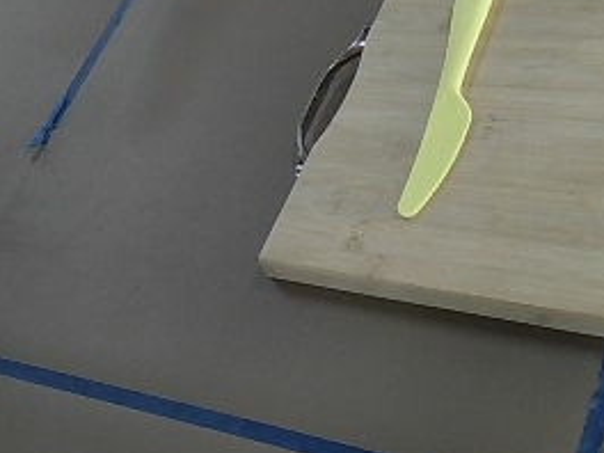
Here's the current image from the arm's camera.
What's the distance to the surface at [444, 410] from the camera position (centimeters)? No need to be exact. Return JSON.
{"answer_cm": 49}
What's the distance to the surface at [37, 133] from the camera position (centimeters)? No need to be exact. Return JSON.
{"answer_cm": 72}
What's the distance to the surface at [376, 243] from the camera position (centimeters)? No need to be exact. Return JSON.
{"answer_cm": 54}
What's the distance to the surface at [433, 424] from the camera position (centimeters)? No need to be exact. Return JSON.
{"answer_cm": 48}
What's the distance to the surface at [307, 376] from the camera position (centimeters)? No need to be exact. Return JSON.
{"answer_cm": 52}
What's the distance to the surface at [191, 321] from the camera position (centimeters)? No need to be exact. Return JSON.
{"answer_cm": 57}
